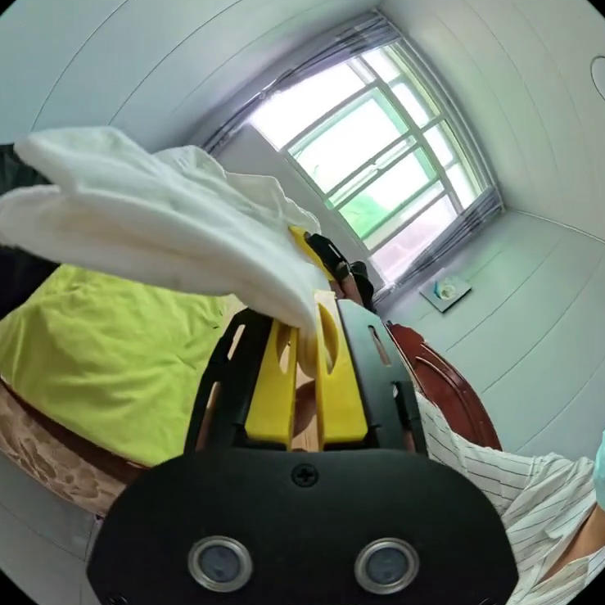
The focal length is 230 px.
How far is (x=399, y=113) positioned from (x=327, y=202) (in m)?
2.473

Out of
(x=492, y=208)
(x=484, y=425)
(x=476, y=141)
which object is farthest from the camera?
(x=492, y=208)

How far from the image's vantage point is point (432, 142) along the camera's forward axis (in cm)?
378.0

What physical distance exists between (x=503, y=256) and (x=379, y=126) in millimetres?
3778

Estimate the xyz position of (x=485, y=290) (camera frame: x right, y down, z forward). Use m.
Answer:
(3.660, -0.224, 3.752)

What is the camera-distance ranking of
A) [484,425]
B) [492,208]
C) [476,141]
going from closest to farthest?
1. [484,425]
2. [476,141]
3. [492,208]

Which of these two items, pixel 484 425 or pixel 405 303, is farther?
pixel 405 303

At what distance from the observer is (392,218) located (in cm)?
461.8

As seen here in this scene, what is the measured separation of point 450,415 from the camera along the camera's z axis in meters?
2.619

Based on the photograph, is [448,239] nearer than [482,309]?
No

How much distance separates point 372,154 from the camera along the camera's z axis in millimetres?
3852

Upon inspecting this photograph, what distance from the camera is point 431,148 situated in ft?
12.394

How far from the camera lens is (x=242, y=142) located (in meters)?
3.421

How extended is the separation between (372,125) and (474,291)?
3.886 m

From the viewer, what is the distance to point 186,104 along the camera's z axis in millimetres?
2302

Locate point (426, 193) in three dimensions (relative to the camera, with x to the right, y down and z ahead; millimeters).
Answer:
(2770, -2403, 4357)

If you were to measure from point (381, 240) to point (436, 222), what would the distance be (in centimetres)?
149.5

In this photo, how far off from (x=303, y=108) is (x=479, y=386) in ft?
18.299

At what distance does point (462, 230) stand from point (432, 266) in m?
1.185

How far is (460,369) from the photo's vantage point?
3.264 meters

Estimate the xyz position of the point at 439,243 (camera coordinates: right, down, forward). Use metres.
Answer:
(3.184, -1.356, 4.723)

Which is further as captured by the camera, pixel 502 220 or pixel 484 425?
pixel 502 220

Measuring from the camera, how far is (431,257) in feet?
15.959
